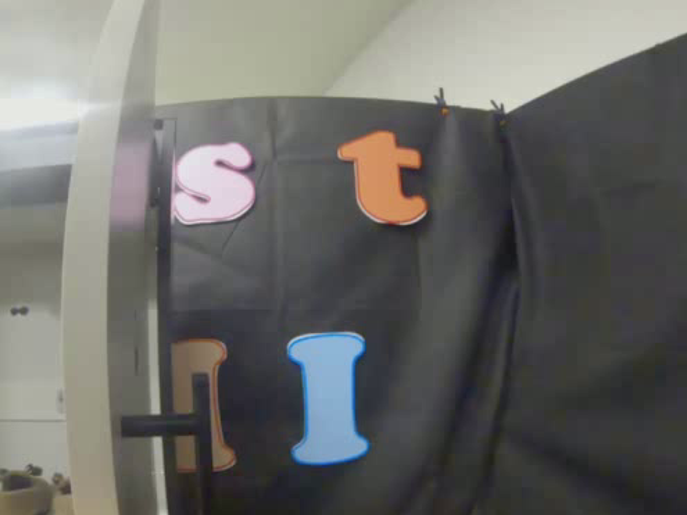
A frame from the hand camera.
range to pixel 401,461 (centimeters): 79.2
spatial distance pixel 518,99 to pixel 401,461 (centimeters): 97.0
pixel 564,480 camera range (centimeters): 65.5
depth of pixel 597,165 (centimeters): 75.2
pixel 518,99 depth value (centimeters): 98.6
pixel 490,78 camera distance (centimeters): 106.7
depth offset pixel 492,335 relative to pixel 646,254 (centimeters): 23.2
